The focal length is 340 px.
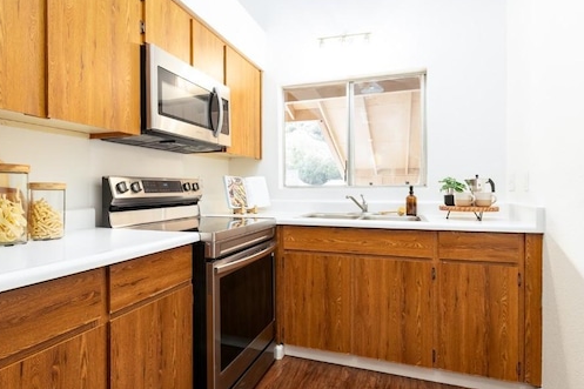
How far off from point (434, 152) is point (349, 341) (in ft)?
4.84

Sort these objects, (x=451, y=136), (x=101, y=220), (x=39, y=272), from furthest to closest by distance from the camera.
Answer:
(x=451, y=136)
(x=101, y=220)
(x=39, y=272)

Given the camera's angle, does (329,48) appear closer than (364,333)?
No

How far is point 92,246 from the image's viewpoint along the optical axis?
46.3 inches

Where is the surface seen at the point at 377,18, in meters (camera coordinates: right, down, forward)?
(0.67, -1.38, 2.67)

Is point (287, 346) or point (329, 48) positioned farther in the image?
point (329, 48)

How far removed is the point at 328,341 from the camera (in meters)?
2.16

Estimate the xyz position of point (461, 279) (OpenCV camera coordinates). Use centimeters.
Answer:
(93, 46, 192)

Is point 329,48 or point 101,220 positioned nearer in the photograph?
point 101,220

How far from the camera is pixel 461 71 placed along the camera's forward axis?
2.49m

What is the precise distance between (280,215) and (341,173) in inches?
26.4

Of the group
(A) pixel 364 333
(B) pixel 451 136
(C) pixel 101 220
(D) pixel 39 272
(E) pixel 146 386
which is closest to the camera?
(D) pixel 39 272

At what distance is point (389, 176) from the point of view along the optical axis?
9.22 feet

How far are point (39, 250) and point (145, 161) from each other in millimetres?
1069

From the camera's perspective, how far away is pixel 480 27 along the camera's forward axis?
96.2 inches

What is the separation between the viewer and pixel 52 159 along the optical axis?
1.53 metres

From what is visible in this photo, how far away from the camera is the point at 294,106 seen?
304cm

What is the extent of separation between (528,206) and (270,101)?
6.55ft

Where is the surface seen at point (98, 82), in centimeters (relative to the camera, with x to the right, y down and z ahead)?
(-81, -47, 140)

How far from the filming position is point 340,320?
2135 mm

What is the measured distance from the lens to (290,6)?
289 cm

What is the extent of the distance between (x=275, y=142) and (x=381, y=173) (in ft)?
3.02

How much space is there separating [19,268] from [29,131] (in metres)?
0.88
